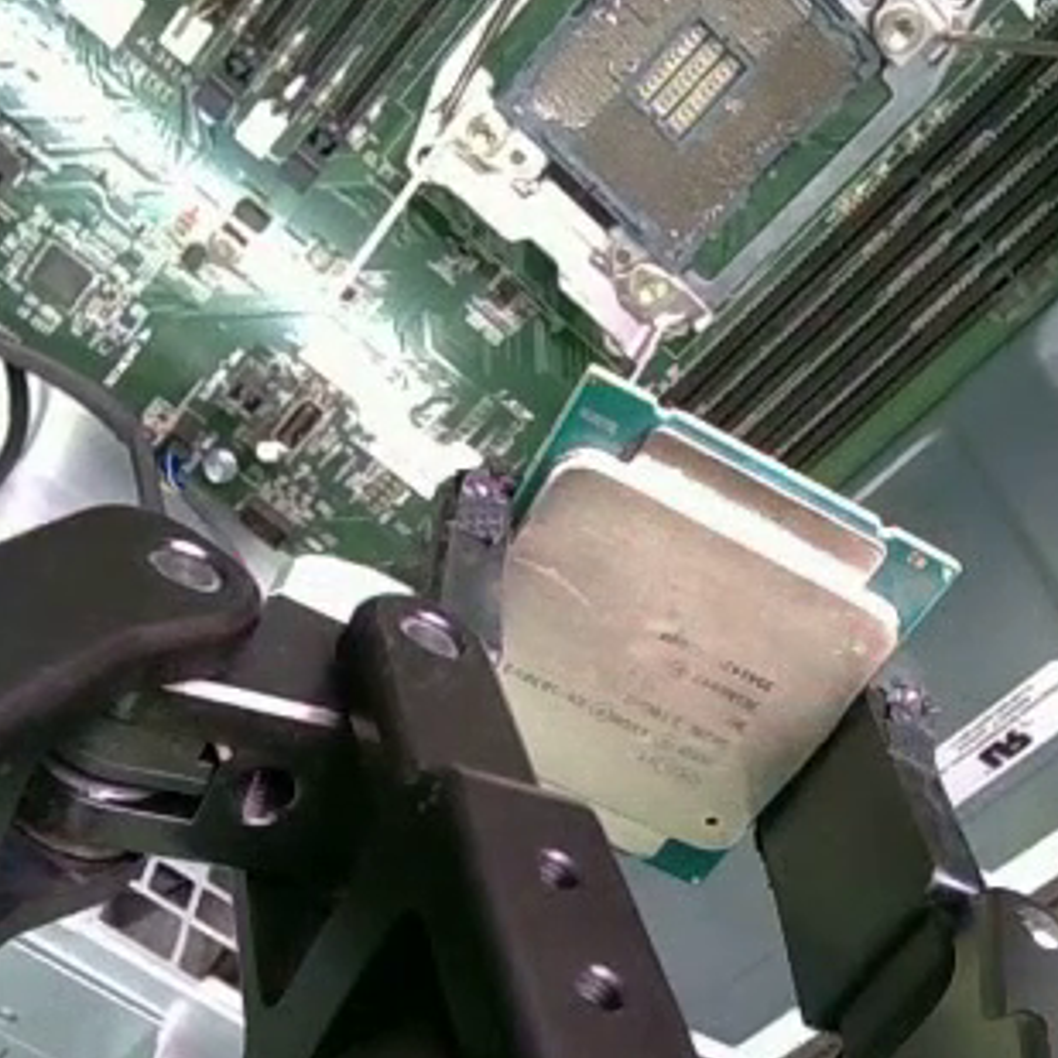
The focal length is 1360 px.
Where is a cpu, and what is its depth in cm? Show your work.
Position in the image: (669, 700)
Edge pixels: (504, 551), (833, 727)
Apparent span = √((833 - 504)² + (727 - 551)²) = 373 px
True span ≈ 4.1 cm
Distance from the camera = focal length × true span / apparent span = 1360 × 4.1 / 373 = 14.9 cm
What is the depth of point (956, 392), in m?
0.304
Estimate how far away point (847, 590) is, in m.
0.142
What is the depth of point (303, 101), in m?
0.273
